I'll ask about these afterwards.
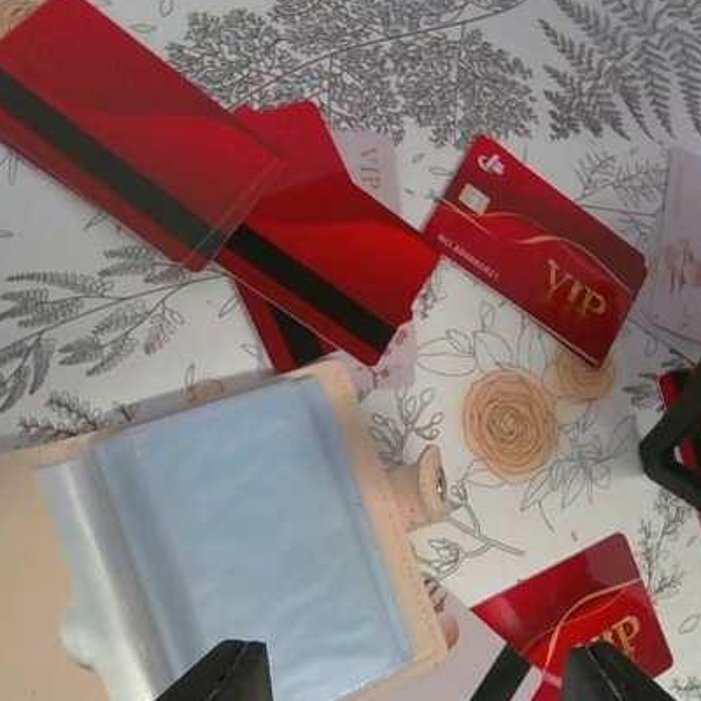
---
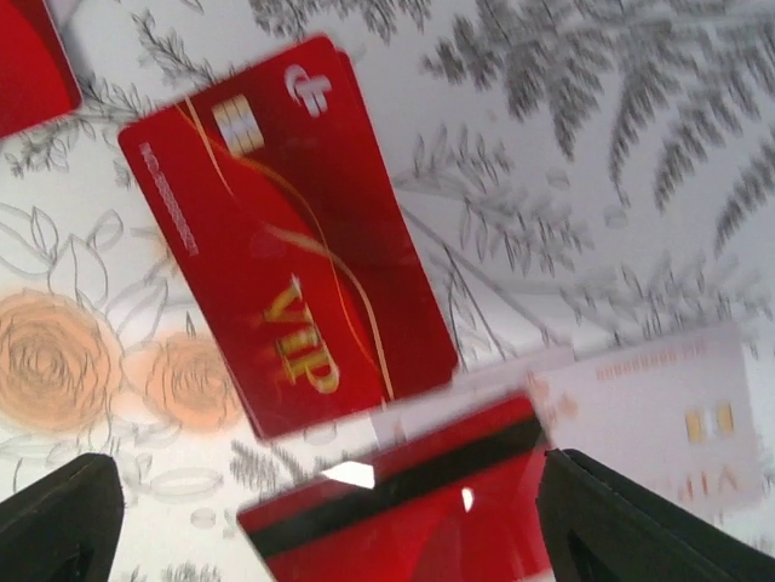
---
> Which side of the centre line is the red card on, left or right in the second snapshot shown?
left
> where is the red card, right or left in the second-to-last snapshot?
right
